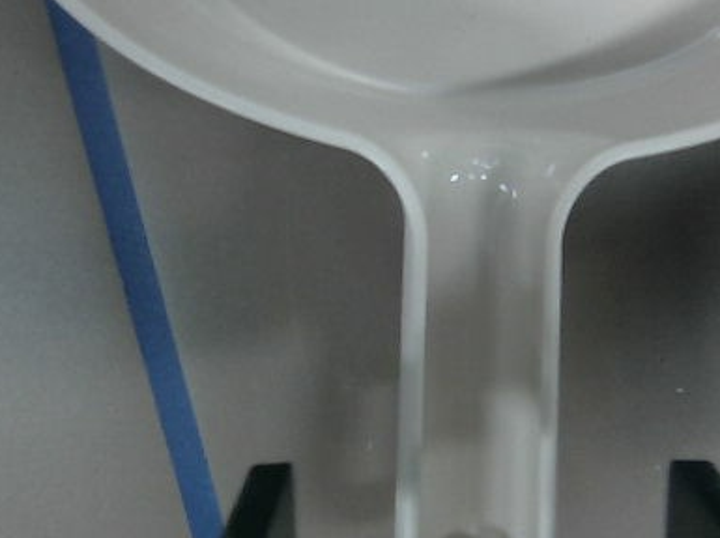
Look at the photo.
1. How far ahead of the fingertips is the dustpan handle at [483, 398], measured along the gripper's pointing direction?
0.018 m
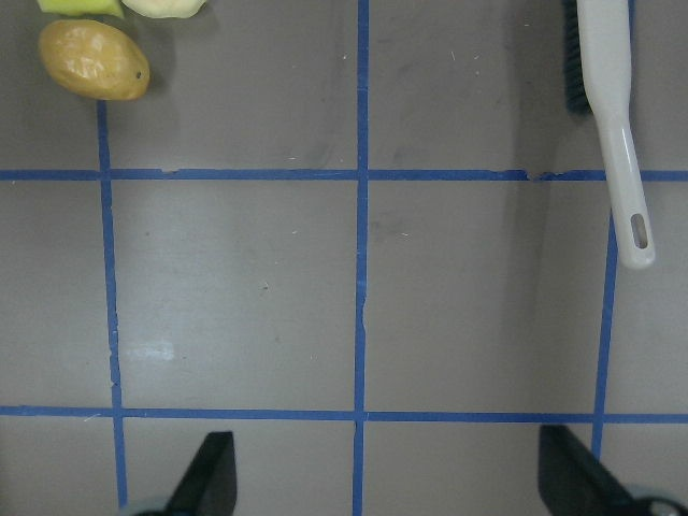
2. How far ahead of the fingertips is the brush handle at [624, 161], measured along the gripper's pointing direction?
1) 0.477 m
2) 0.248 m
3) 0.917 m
2
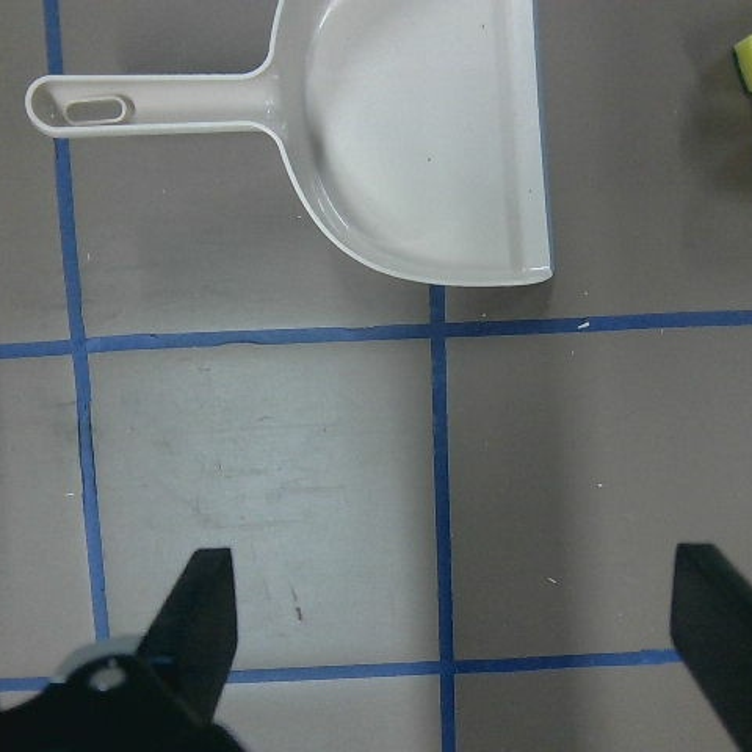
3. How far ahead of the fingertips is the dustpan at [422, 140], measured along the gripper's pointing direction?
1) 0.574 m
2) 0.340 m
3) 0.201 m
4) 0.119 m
2
